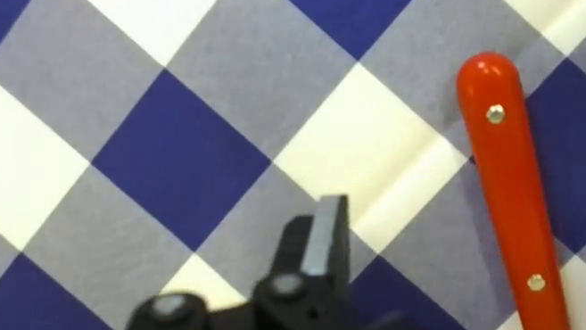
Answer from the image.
Question: Is the surface at (575, 53) out past 10 centimeters from the camera? Yes or no?
Answer: yes

Question: what depth is the surface at (581, 95) at
Answer: Estimated at 17.3 centimeters.

Question: Checking: how far is the surface at (112, 127) from my camera right now?
Answer: Close to 21.1 centimeters.

Question: Guess how far the surface at (377, 196) is from the lens.
Answer: Estimated at 19.5 centimeters.

